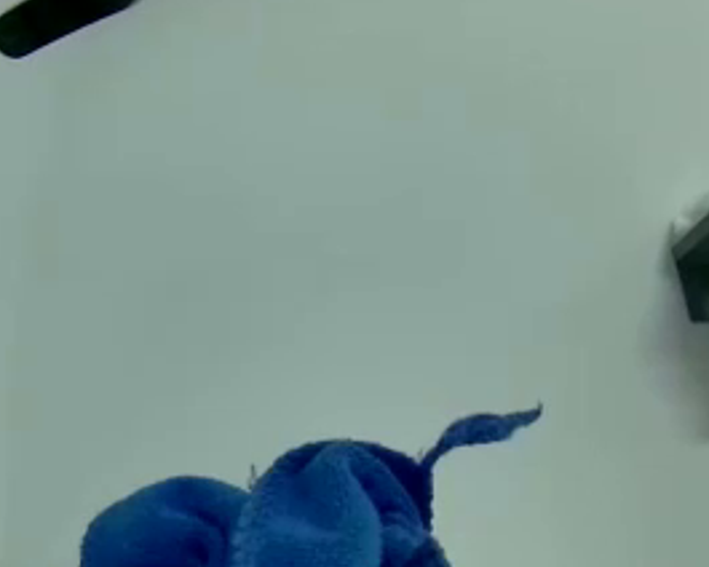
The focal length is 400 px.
### What's the camera's distance to point (x=627, y=418)?
42.1 cm

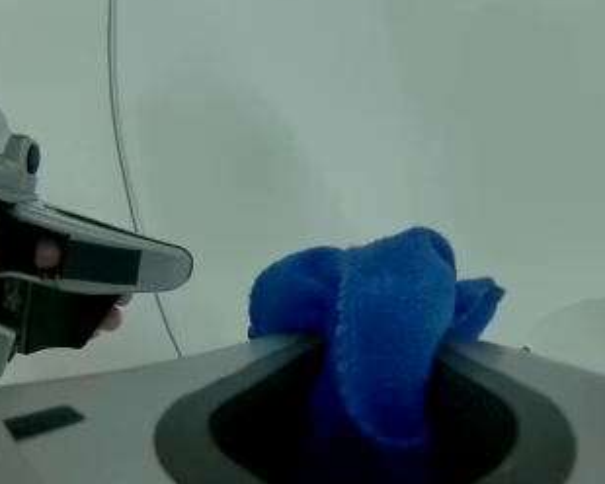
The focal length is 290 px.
### What's the camera's distance to the bunched blue cloth near (x=371, y=334)?
8.5 cm

